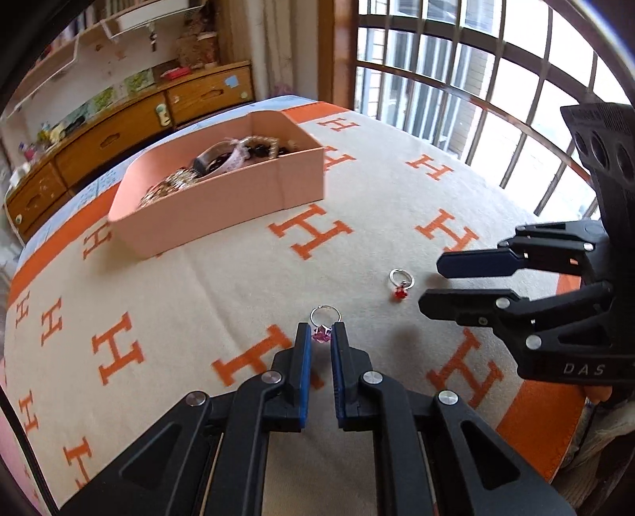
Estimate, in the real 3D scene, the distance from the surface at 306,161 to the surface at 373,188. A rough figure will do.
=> 76 mm.
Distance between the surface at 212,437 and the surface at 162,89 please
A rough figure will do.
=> 969 mm.
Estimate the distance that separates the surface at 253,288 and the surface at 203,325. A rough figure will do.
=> 40 mm.
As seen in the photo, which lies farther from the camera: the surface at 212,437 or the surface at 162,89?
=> The surface at 162,89.
